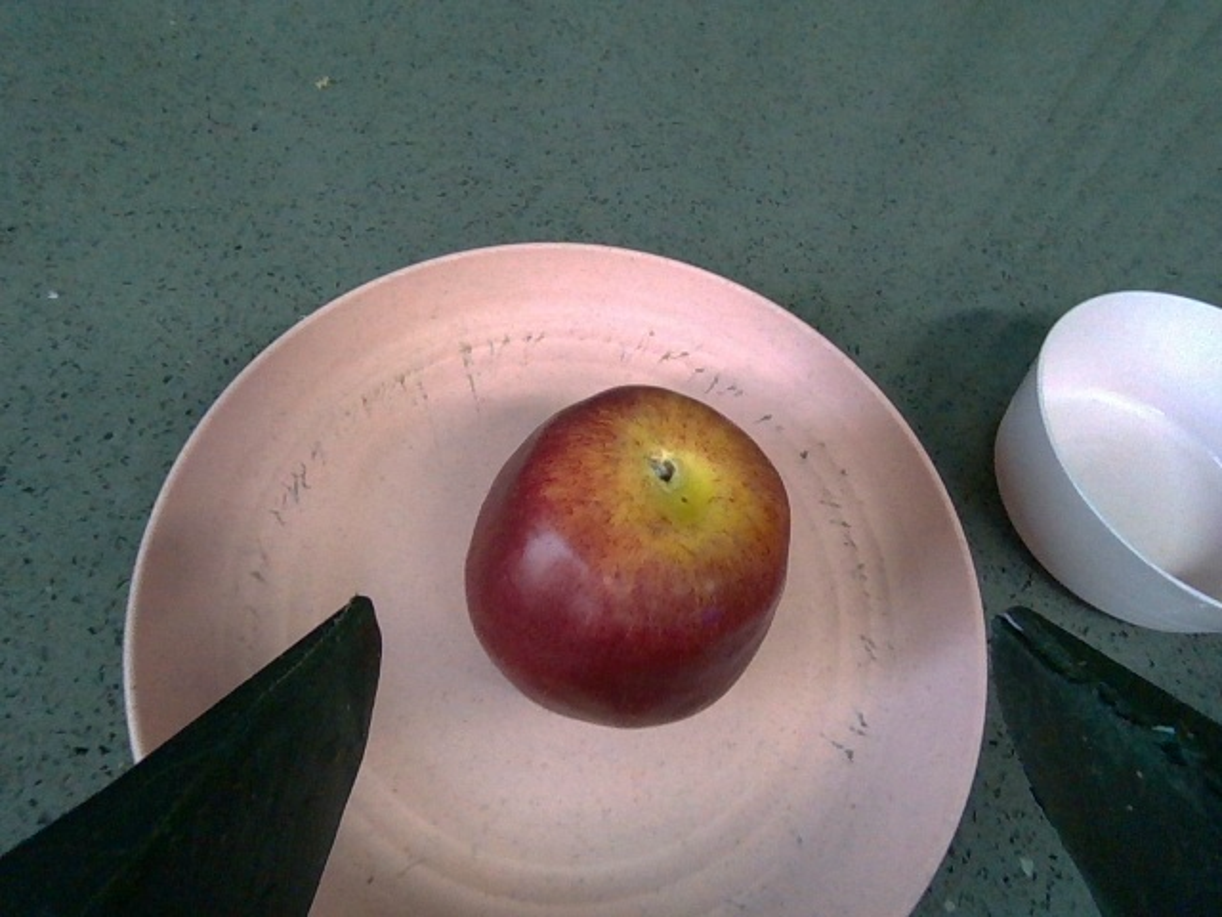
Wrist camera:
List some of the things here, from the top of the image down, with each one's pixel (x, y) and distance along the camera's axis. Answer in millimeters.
- pink plate: [359, 451]; 236 mm
- red apple: [627, 562]; 154 mm

